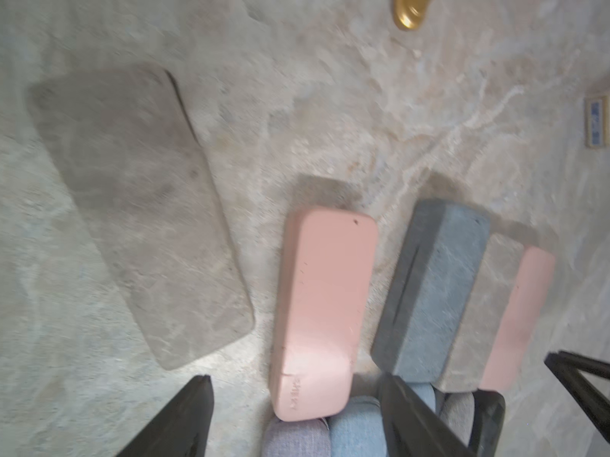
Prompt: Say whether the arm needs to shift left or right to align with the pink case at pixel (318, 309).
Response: right

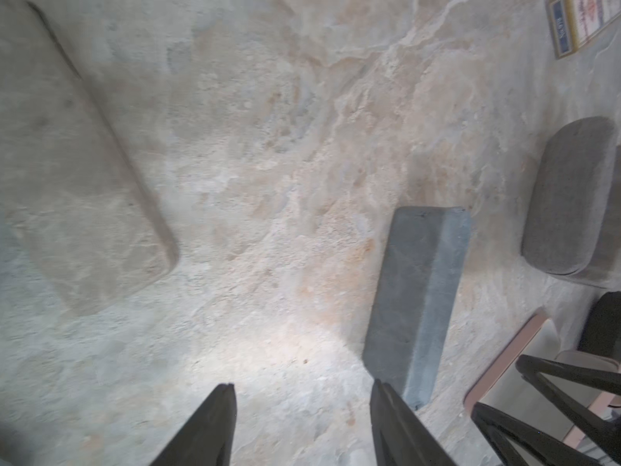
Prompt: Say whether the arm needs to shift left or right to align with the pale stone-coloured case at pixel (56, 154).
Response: left

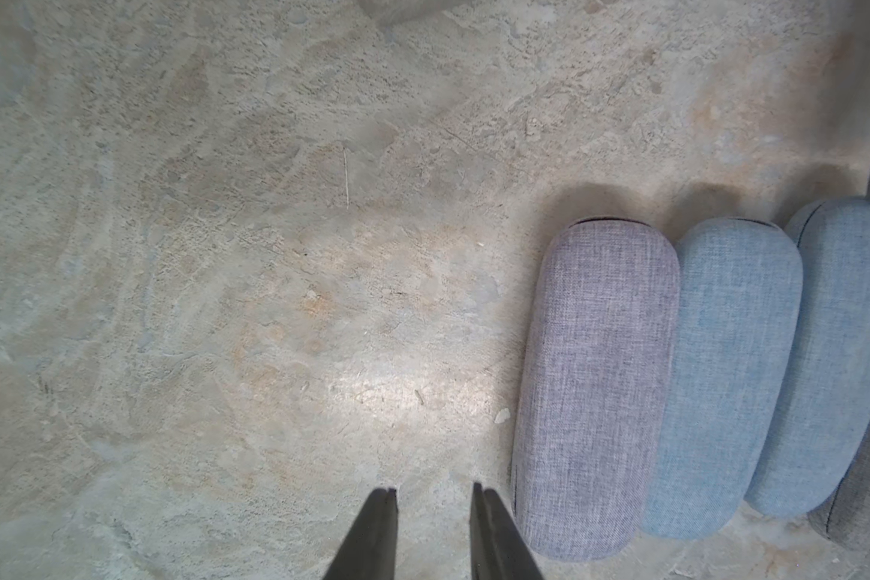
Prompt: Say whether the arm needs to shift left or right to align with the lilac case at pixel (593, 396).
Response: right

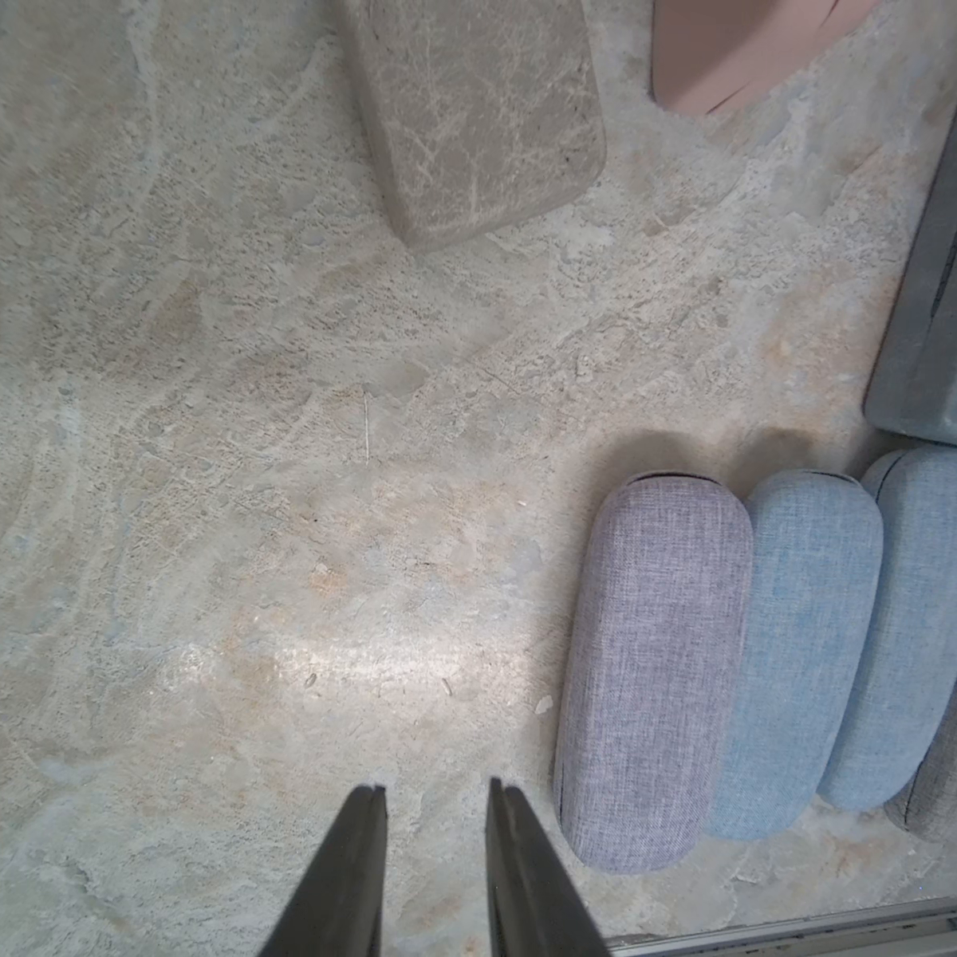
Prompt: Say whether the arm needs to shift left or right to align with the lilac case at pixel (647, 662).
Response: right

